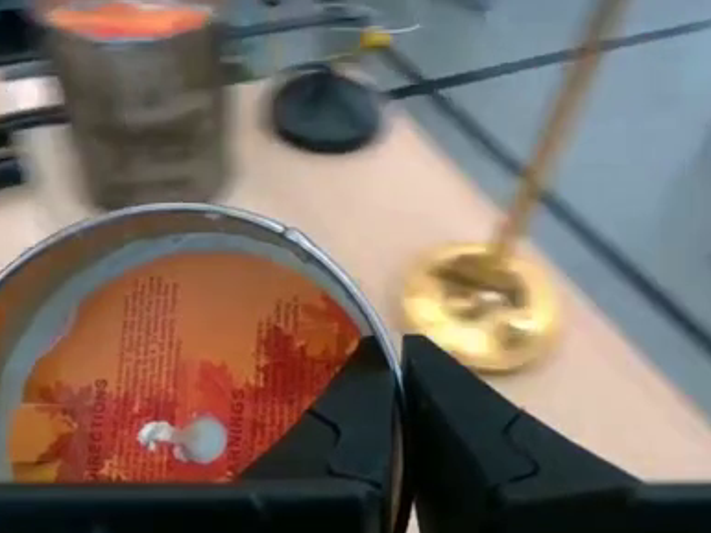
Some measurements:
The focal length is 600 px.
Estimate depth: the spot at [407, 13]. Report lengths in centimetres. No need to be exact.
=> 265cm.
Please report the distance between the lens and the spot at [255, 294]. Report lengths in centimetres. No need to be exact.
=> 13cm.
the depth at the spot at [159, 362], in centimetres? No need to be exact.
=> 13cm.
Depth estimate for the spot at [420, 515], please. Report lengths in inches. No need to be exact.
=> 3in.
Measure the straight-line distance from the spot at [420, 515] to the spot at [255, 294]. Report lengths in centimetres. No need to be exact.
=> 6cm.
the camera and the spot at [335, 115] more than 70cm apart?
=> No.
